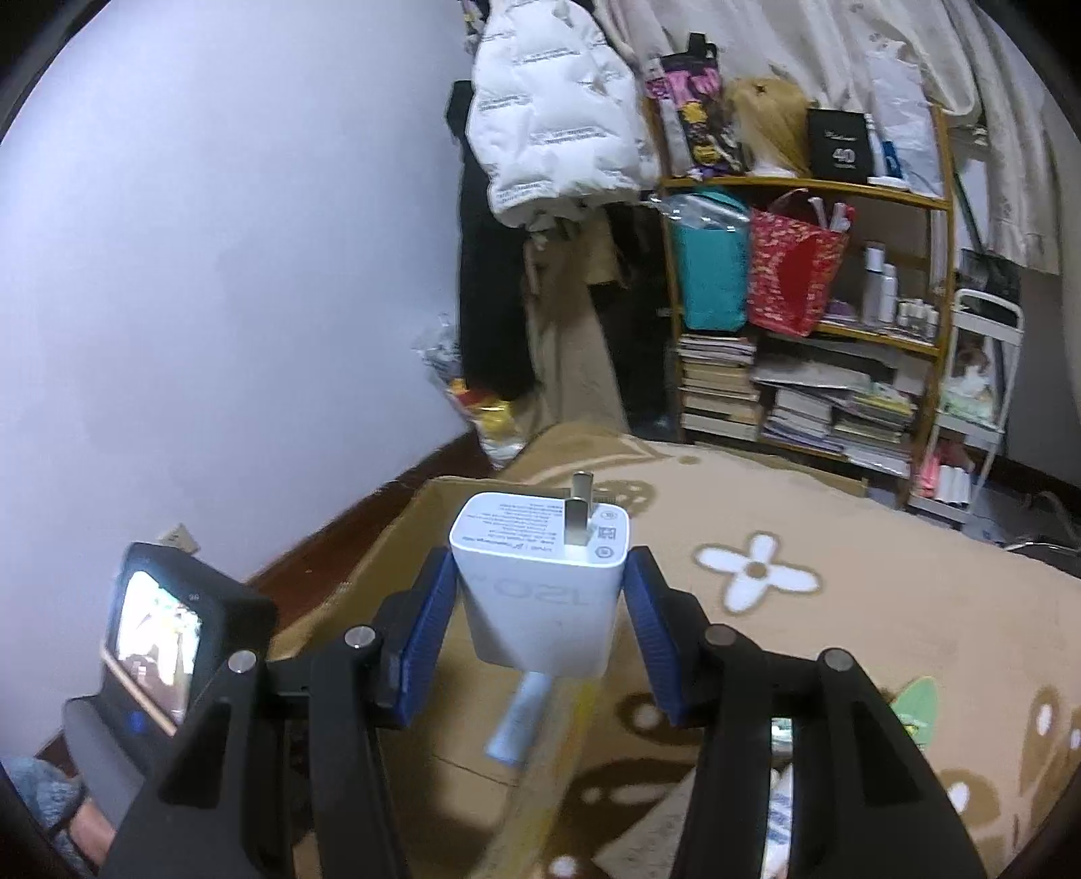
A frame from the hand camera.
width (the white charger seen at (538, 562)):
4.7cm.
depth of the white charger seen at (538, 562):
10.9cm.
